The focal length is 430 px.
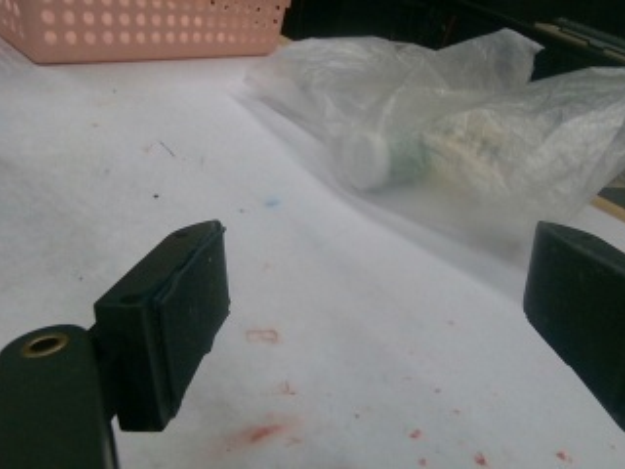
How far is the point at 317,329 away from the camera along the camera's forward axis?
199 mm

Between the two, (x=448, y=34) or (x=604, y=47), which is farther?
(x=448, y=34)

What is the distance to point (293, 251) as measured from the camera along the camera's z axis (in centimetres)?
24.0

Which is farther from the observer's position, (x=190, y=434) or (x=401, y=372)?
(x=401, y=372)

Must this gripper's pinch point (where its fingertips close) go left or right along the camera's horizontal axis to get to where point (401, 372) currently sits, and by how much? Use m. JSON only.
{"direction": "right", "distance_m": 0.023}

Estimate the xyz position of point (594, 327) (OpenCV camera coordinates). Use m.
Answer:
(0.053, 0.017, 0.075)

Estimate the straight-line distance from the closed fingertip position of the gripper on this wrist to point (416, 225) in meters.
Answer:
0.19

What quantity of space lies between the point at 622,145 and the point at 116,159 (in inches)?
12.54

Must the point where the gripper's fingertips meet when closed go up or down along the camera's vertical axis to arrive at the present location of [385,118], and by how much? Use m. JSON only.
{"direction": "up", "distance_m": 0.087}

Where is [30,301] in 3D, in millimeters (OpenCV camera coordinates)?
(-114, 27, 181)

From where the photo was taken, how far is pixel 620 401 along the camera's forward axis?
0.07m

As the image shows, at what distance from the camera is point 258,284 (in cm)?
21.4

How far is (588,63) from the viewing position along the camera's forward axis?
3.031 ft

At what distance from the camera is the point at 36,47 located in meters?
0.35

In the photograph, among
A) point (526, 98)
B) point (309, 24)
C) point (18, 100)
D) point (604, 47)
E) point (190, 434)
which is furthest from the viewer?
point (309, 24)

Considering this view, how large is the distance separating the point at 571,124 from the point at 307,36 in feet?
4.70

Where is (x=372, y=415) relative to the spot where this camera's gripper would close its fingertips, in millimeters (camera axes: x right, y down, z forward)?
(7, 66, 58)

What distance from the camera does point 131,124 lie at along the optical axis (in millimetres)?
315

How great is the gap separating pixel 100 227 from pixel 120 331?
0.573 feet

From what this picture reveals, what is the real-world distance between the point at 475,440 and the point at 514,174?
0.17 m

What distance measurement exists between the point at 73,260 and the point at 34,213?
0.136 feet

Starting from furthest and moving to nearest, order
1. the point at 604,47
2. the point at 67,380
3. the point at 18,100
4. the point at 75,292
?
the point at 604,47 → the point at 18,100 → the point at 75,292 → the point at 67,380

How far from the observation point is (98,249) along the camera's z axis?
21.1 centimetres

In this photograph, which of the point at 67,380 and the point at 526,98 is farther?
the point at 526,98

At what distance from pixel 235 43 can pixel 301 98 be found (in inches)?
6.29

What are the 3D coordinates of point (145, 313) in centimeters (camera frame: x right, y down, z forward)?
(-2.6, 1.2, 6.8)

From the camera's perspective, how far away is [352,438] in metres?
0.16
